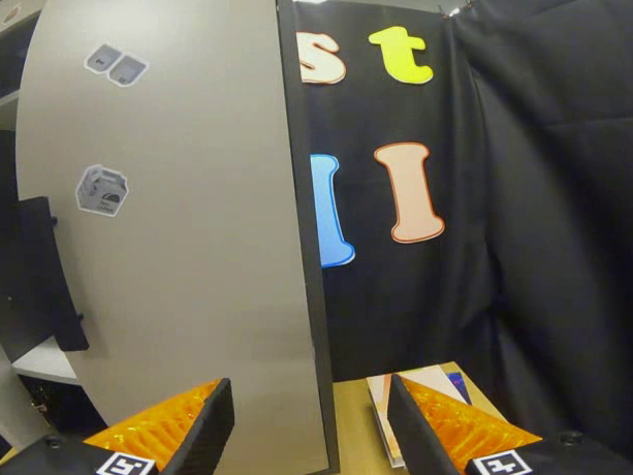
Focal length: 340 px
### The surface at (360, 460) or the surface at (357, 406), which one's closer?
The surface at (360, 460).

### In the actual world, the surface at (309, 5) is how far from the surface at (488, 348)?
Roughly 144.1 centimetres.

### Estimate the distance that separates the surface at (493, 318) and the surface at (480, 112).
Roughly 76.1 centimetres.

### Please determine how far apart the surface at (357, 406) and the surface at (360, 460) are.
Roughly 19.0 centimetres.

### Of the two, the surface at (92, 87) and the surface at (309, 5), which is closest to the camera?
The surface at (92, 87).

### Need depth of the surface at (480, 112) from the camera.
Roughly 91.1 centimetres.

### How far does the surface at (488, 348) lie from the point of view of this shot?
Roughly 93.5 centimetres.

### What depth does the camera see the surface at (493, 318) at?
Roughly 92.5 centimetres.

